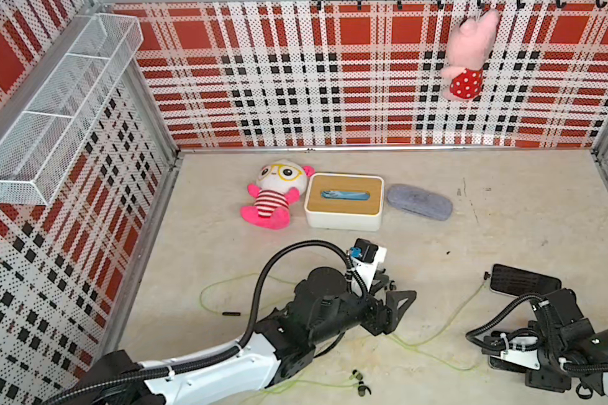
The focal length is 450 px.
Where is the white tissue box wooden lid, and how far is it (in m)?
(346, 195), 1.100 m
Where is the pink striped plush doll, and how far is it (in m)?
(281, 183), 1.070 m
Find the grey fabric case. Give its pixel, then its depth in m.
(403, 197), 1.089 m
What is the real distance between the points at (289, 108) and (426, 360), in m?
0.704
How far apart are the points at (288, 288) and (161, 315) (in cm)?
26.5
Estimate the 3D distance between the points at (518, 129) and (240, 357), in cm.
97.2
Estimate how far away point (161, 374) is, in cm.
47.4
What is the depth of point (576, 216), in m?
1.097
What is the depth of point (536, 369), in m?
0.765
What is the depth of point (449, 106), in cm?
120.0
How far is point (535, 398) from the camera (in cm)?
83.1
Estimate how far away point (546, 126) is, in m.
1.229
